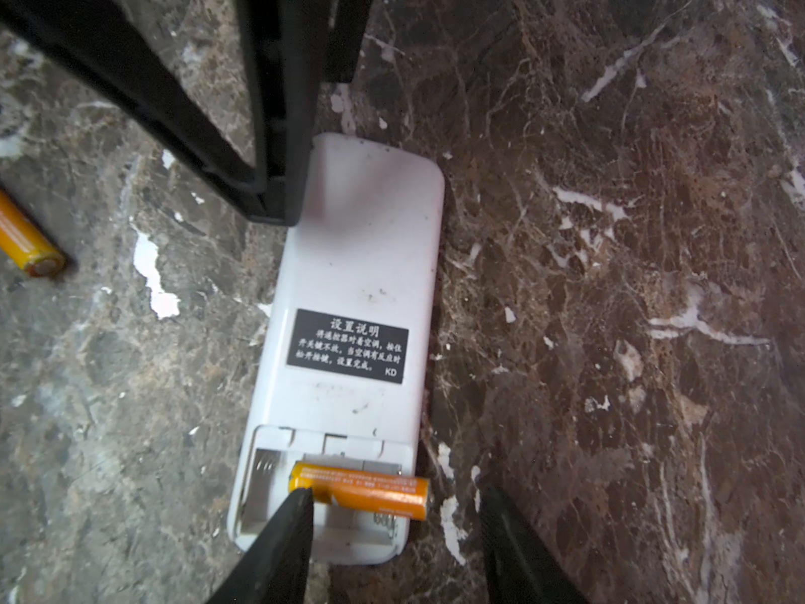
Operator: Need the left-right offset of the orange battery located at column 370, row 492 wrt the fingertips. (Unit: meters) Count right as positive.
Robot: -0.006
